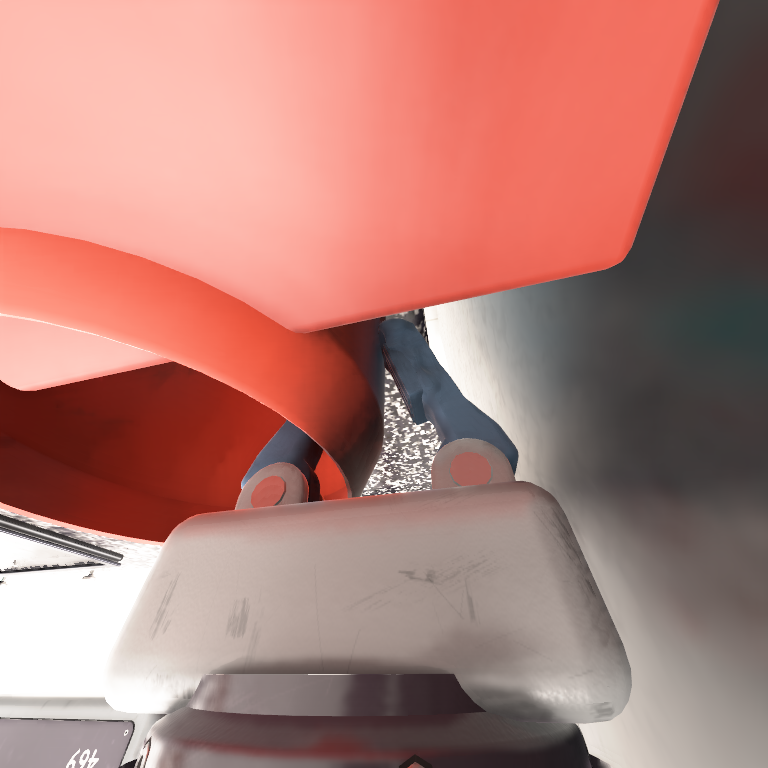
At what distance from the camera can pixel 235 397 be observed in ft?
0.628

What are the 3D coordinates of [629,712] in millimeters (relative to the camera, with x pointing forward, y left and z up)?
(176, -152, -204)

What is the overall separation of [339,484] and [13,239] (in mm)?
119

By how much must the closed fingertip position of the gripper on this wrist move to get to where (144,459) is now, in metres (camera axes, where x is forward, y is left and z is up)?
(0.020, 0.117, -0.055)

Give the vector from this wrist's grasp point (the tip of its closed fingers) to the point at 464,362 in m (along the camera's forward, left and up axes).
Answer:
(0.539, -0.190, 0.033)

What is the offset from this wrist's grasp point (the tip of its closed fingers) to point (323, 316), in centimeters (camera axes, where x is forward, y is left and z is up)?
(-6.2, 1.0, -0.3)

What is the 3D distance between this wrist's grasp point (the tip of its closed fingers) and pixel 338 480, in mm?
68

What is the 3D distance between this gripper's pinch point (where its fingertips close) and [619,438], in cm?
12.8

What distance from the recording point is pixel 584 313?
15.1 centimetres

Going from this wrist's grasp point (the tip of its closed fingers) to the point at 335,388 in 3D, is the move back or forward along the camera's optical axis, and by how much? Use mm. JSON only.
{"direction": "back", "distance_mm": 52}

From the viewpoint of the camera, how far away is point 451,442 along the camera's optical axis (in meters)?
0.070

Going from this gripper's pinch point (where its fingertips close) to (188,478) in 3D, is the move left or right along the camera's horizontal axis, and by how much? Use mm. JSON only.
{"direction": "left", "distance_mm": 100}

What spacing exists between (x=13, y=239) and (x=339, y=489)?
11.8 cm

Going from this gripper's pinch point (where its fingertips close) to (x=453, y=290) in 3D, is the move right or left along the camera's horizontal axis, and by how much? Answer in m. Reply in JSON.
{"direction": "right", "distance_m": 0.017}

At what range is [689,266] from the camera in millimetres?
90

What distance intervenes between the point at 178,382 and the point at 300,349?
5.95 inches

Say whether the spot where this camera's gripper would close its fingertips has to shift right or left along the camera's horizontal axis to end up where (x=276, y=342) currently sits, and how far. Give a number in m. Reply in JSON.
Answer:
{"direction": "left", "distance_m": 0.020}

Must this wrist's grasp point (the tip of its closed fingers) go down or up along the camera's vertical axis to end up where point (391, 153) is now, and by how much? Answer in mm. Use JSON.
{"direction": "up", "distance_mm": 16}

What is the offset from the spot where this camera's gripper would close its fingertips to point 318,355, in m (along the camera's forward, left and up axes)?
(-0.055, 0.012, -0.011)

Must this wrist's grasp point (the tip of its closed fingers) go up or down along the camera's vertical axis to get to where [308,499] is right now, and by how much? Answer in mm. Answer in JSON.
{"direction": "down", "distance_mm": 47}
